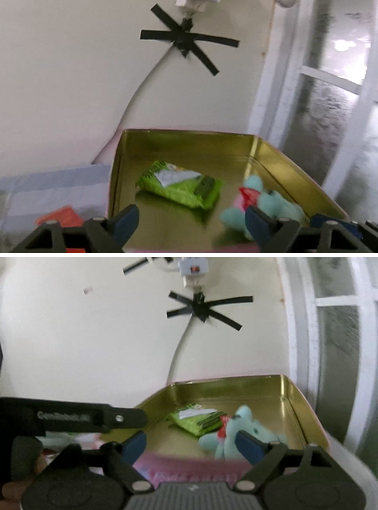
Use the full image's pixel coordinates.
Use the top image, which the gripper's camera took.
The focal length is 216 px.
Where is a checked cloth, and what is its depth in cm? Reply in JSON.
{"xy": [52, 183], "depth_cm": 31.7}
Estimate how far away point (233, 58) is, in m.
0.49
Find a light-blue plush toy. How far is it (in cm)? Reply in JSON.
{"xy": [271, 200], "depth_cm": 25.5}
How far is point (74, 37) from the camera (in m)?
0.29
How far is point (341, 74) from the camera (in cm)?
40.4
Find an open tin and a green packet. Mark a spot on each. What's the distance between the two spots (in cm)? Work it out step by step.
Open tin: pixel (298, 171), depth ≈ 35.5 cm
Green packet: pixel (180, 189), depth ≈ 32.6 cm
Gap across the image ≈ 20.9 cm
Depth gap = 35.5 - 32.6 = 2.9 cm
Straight-line distance = sqrt(gap across the image^2 + depth gap^2) = sqrt(20.9^2 + 2.9^2) = 21.1 cm
